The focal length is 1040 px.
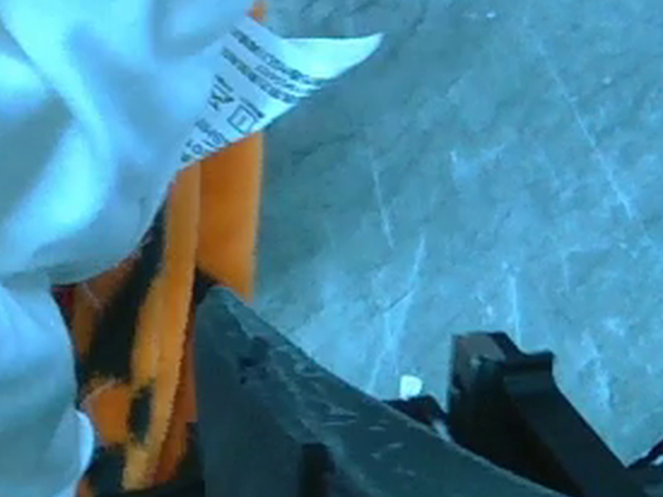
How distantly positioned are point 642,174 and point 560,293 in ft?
0.20

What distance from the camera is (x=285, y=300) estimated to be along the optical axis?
364mm

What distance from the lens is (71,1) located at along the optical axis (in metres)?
0.11

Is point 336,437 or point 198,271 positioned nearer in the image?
point 336,437

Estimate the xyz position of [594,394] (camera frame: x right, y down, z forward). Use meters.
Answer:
(0.093, 0.053, 0.429)

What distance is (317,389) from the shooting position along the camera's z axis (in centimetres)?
10.5

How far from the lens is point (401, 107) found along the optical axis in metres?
0.39

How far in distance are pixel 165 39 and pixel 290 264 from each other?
0.801ft

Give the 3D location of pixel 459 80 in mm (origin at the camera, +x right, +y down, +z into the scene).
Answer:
(44, -62, 402)

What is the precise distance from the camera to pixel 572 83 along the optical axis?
42.7 cm

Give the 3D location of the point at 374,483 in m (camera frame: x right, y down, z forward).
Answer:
(0.003, 0.017, 0.083)

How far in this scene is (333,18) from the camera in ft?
1.23

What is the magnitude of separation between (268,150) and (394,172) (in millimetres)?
50

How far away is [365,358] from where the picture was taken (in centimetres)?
38.0

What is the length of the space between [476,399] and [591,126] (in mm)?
241

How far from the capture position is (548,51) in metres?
0.42

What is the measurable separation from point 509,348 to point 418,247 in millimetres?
177

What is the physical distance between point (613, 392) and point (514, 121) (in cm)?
10.8

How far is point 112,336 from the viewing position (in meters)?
0.22
